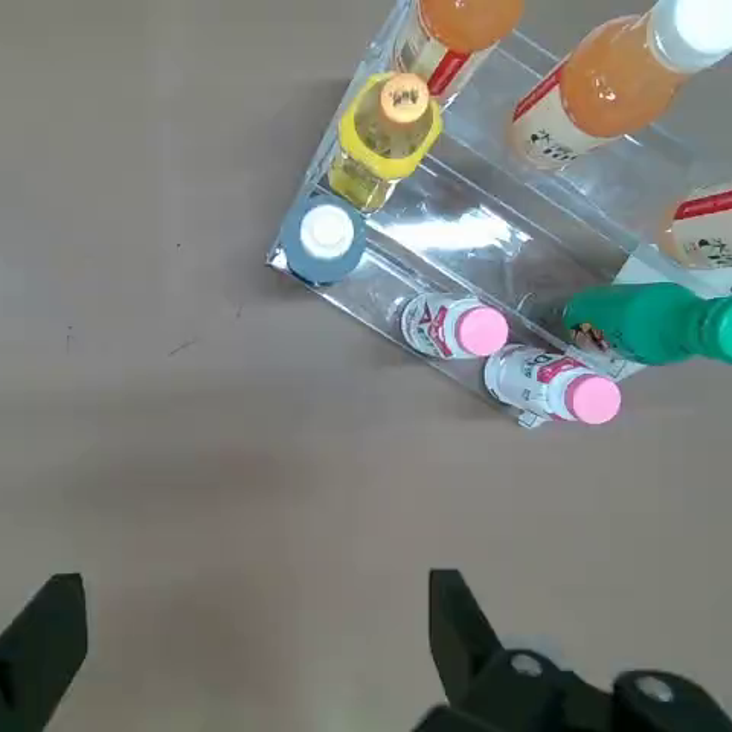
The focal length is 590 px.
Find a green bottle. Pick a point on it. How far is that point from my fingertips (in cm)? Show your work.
Where the fingertips would meet: pixel (262, 575), depth ~ 15.6 cm
Green bottle: pixel (665, 324), depth ~ 42.6 cm
Forward = object depth - fingertip depth = 42.6 - 15.6 = 27.0 cm
Right of the fingertips ~ 27.8 cm
Down from the fingertips ~ -8.7 cm
Total distance = sqrt(forward**2 + right**2 + down**2) = sqrt(27.0**2 + 27.8**2 + (-8.7)**2) = 39.7 cm
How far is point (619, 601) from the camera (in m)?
0.698
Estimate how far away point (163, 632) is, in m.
0.704
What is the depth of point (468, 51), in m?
0.355
